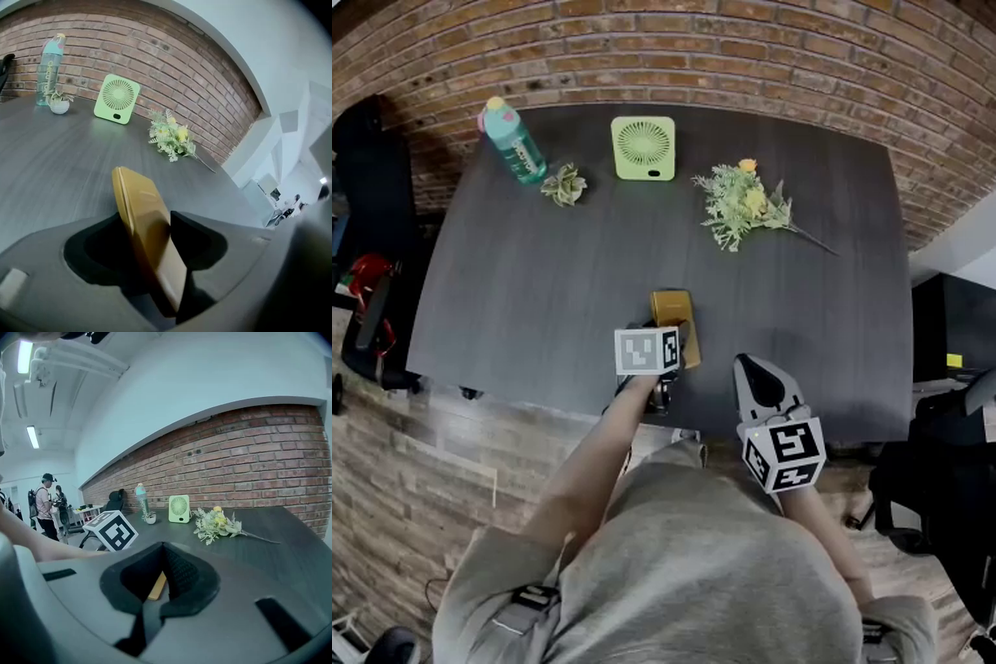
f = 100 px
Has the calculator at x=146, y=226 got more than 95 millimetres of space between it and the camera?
No.
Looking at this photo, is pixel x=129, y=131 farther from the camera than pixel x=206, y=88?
No.
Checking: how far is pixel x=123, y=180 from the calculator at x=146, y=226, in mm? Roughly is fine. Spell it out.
Forty-five millimetres.
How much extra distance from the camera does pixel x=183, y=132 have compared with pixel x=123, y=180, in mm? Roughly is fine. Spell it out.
Two hundred forty-eight millimetres.
